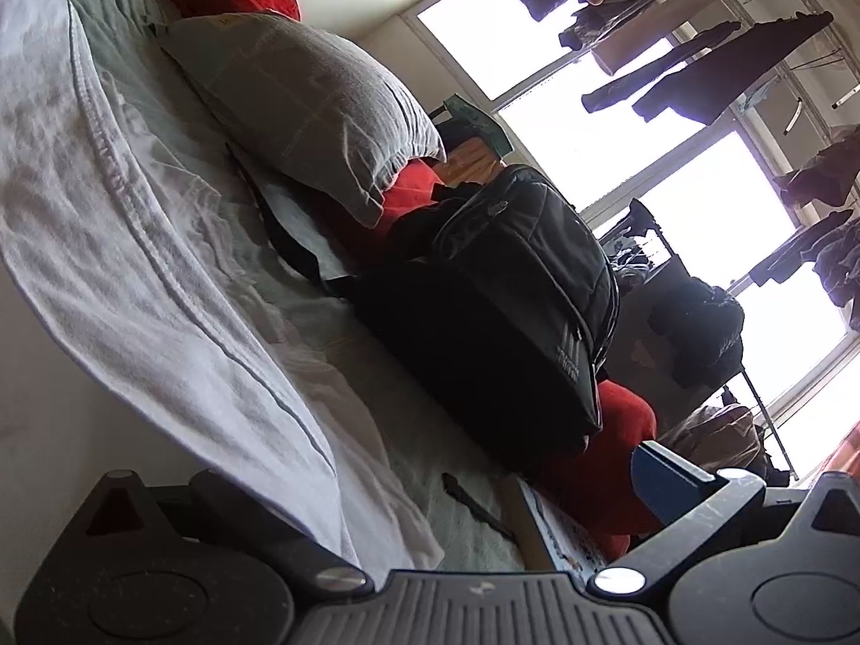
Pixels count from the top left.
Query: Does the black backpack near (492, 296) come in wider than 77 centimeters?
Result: no
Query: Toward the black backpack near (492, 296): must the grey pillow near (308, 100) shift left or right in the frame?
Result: right
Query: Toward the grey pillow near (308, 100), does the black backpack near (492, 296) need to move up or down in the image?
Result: up
